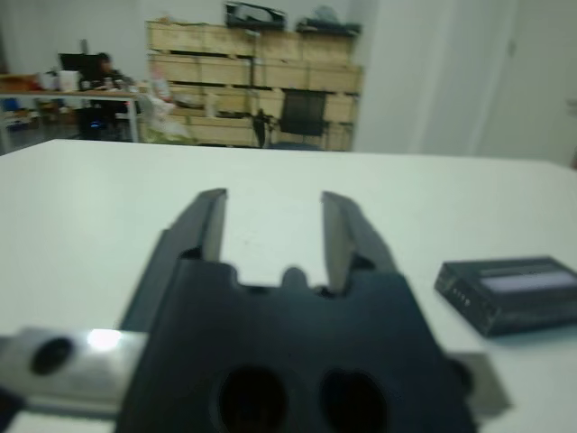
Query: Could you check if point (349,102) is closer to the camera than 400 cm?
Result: Yes
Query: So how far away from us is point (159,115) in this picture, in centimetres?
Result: The depth is 214.3 cm.
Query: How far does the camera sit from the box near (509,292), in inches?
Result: It's roughly 7.5 in from the lens.
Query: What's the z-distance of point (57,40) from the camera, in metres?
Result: About 3.057 m.
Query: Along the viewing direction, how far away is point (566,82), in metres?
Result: It's about 1.452 m away.
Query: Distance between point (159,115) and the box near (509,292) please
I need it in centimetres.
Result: ~240.0 cm
